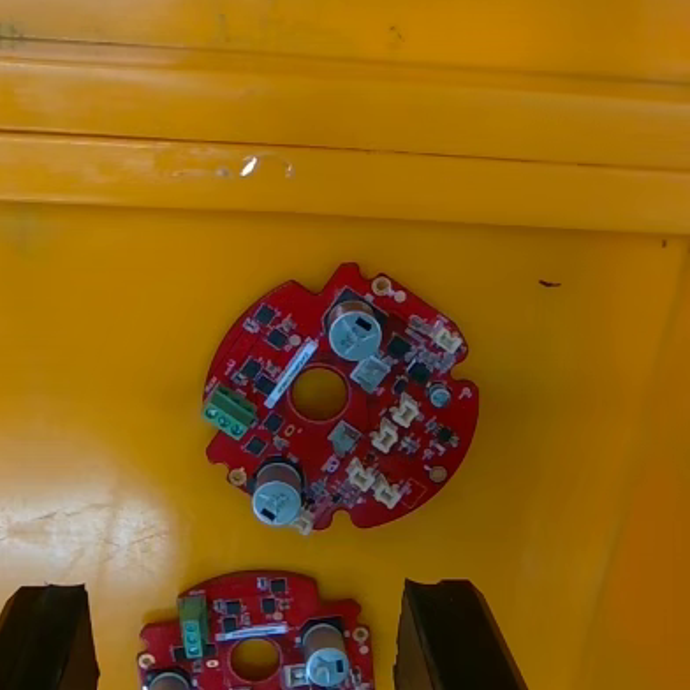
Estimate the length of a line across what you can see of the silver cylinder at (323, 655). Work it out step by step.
Physical span ≈ 1.5 cm
Opposite edges: (305, 658), (345, 652)
Span in pixels = √((345 - 305)² + (658 - 652)²) = 40 px
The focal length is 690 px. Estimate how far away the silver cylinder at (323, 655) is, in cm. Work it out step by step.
Distance from the camera = focal length × physical span / span in pixels = 690 × 1.5 / 40 = 25.9 cm
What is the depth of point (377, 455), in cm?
23.6
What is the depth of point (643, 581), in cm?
25.7
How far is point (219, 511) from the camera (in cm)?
25.5
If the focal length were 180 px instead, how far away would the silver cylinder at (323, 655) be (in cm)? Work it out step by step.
Distance from the camera = focal length × physical span / span in pixels = 180 × 1.5 / 40 = 6.8 cm
